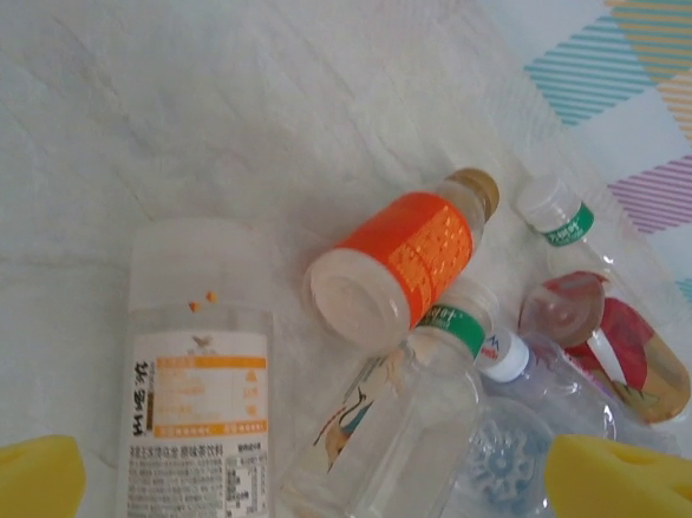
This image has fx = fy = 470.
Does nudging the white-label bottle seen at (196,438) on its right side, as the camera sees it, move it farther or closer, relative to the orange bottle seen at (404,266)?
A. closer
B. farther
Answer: B
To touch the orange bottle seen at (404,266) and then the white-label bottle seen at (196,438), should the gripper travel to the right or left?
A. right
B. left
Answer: B
